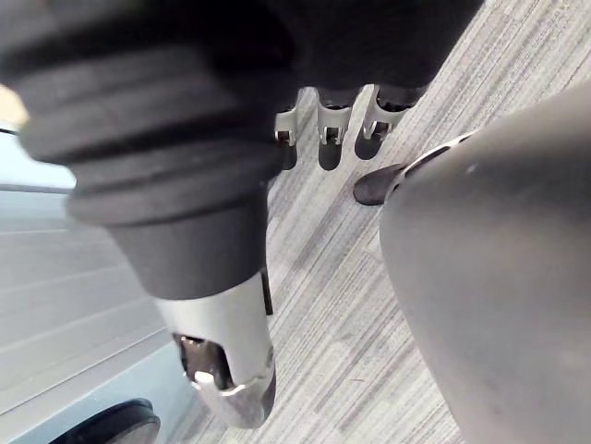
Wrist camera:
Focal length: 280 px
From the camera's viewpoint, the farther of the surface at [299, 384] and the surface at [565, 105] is the surface at [299, 384].
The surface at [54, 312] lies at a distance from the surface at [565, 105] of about 19.6in.
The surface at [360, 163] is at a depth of 22.7in.
